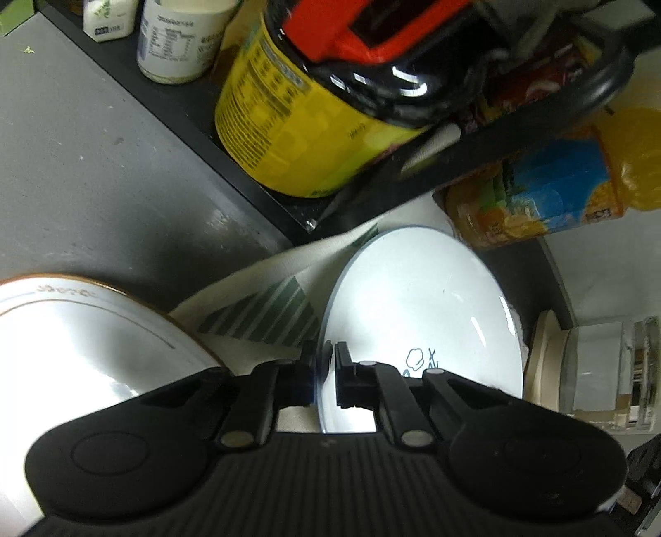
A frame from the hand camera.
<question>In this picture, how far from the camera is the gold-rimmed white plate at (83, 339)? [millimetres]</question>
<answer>103 millimetres.</answer>
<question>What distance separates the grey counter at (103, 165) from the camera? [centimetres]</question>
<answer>13.2 centimetres.</answer>
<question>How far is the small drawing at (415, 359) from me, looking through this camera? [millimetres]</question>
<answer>205 millimetres.</answer>
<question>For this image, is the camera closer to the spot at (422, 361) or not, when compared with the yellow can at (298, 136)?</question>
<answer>No.</answer>
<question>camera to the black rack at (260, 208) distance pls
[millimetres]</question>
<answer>170 millimetres.</answer>
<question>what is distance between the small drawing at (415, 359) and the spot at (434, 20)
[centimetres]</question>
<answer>19.8 centimetres.</answer>
